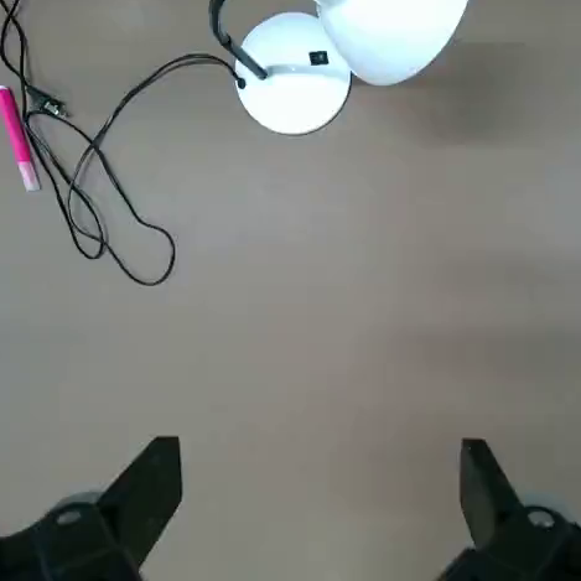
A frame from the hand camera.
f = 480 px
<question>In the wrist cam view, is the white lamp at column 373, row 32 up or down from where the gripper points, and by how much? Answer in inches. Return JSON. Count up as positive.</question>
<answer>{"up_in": 8}</answer>
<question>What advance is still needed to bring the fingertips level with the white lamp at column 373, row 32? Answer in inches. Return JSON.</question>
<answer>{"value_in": 7}</answer>
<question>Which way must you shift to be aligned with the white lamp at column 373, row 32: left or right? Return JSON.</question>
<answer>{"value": "right"}</answer>
